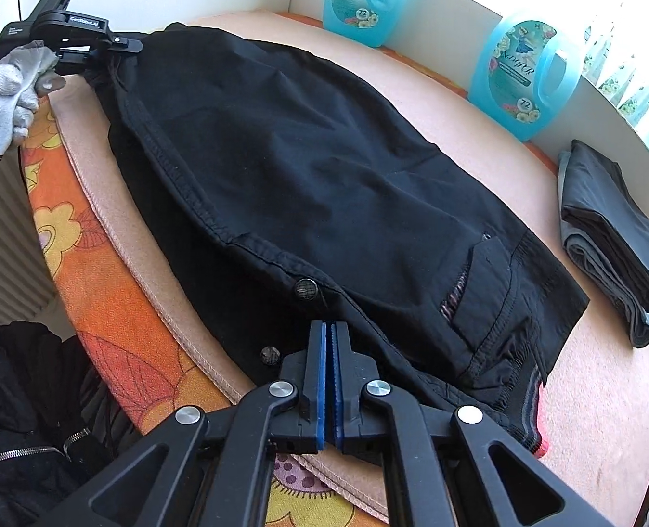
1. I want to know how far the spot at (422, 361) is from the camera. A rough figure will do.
~16 cm
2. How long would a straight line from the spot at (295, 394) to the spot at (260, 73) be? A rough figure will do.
~32 cm
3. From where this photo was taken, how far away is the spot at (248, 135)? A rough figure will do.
~22 cm
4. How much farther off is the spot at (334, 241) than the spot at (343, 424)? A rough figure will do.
~12 cm
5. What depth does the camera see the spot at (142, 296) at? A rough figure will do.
~15 cm
